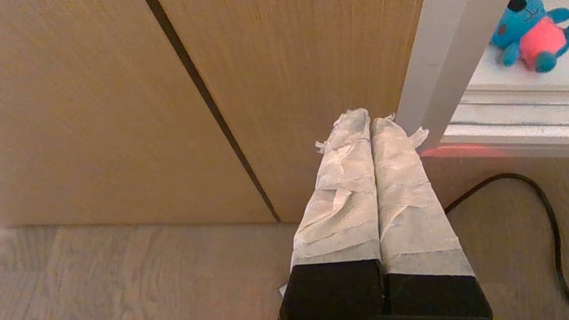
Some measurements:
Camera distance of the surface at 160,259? Approx. 29.1 in.
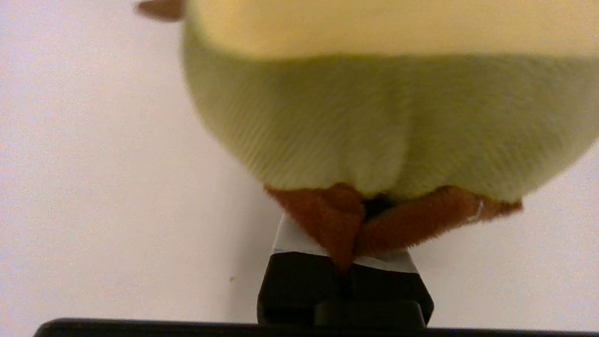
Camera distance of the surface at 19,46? Approx. 6.7 in.
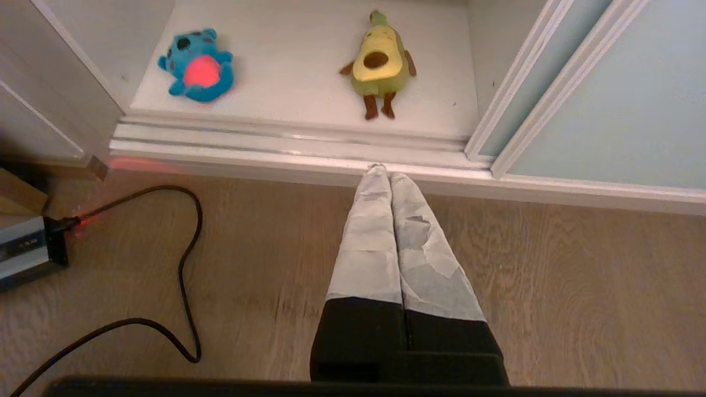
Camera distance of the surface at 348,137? Approx. 29.8 in.
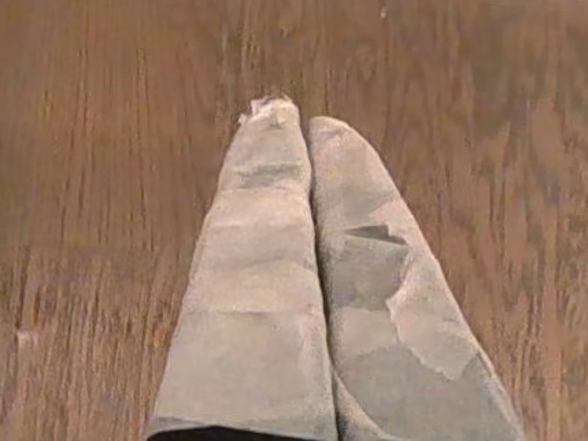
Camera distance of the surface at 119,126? Approx. 24.9 in.
